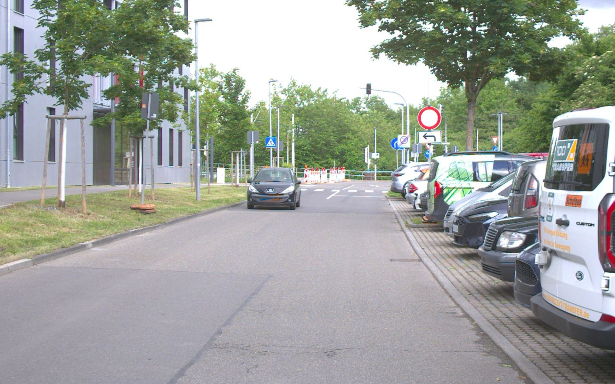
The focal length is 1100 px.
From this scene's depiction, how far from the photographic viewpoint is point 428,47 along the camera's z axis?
2842 cm

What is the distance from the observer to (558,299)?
833cm

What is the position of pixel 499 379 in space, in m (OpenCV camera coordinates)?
(1.46, 1.43, 8.28)

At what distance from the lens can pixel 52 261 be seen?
1584 cm

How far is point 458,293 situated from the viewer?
44.9 feet

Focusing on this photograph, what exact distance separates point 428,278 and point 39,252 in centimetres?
572

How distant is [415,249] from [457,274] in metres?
5.25

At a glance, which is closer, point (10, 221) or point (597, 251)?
point (597, 251)

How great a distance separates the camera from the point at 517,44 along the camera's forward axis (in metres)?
29.9

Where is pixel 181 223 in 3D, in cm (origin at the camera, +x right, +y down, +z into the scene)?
(-295, 83, 2614)

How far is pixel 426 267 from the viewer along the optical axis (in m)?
17.5

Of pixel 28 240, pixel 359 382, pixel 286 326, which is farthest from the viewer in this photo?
pixel 28 240

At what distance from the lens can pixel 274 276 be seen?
15361 millimetres

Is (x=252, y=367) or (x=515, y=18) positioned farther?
(x=515, y=18)

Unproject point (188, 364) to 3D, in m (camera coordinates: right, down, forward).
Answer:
(-0.90, 1.35, 8.48)

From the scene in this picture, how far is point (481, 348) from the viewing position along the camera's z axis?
31.8 feet

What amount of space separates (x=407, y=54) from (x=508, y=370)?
2033 centimetres

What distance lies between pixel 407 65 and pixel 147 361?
807 inches

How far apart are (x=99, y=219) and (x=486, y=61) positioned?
11.1 m

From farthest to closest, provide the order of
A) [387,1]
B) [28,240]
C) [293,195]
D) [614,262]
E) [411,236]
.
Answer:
[293,195] → [387,1] → [411,236] → [28,240] → [614,262]

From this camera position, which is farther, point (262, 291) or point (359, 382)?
point (262, 291)

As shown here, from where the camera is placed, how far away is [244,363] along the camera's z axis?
8.64m

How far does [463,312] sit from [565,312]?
12.9ft
